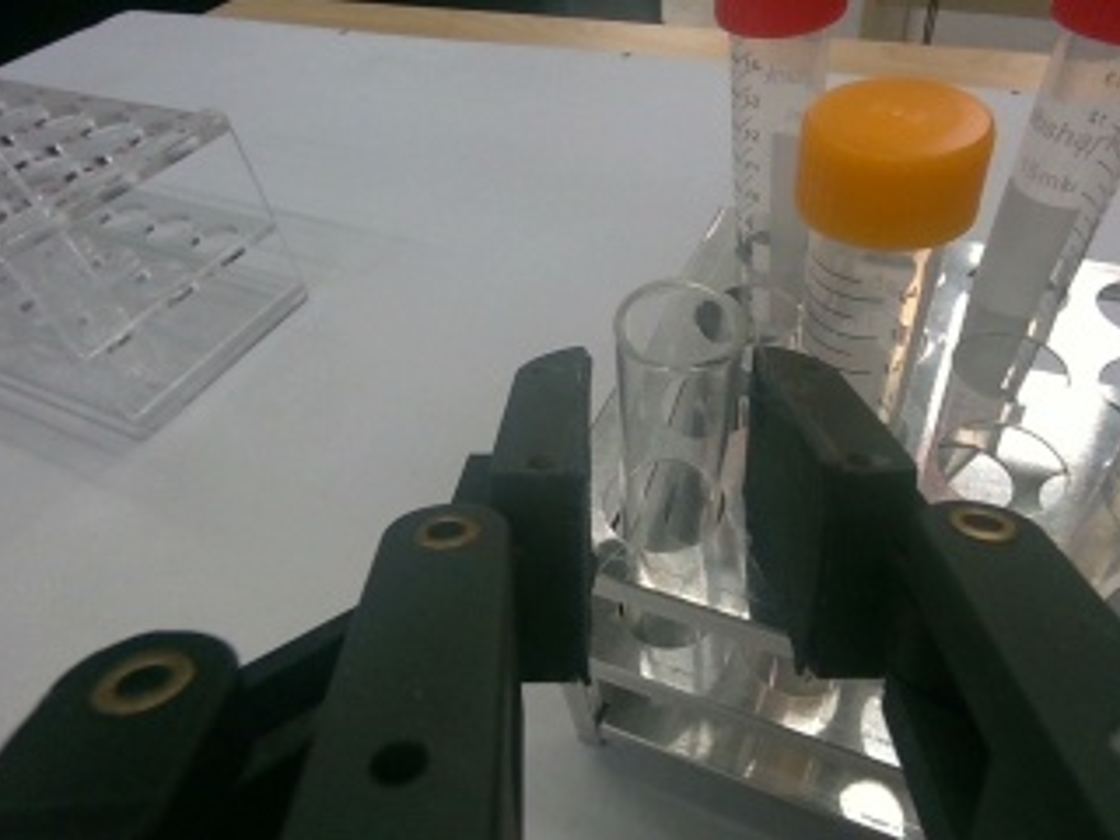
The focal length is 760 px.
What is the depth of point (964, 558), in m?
0.066
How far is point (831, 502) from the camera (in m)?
0.076
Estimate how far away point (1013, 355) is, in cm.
13.2
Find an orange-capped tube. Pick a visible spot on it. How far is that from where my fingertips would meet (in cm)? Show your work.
Where the fingertips would meet: at (675, 464), depth ~ 11.2 cm
Orange-capped tube: at (897, 131), depth ~ 8.1 cm
Ahead = object depth - fingertip depth = 8.1 - 11.2 = -3.1 cm
Right of the fingertips ~ 2.2 cm
Down from the fingertips ~ -3.7 cm
Straight-line distance = sqrt(ahead**2 + right**2 + down**2) = sqrt((-3.1)**2 + 2.2**2 + (-3.7)**2) = 5.3 cm
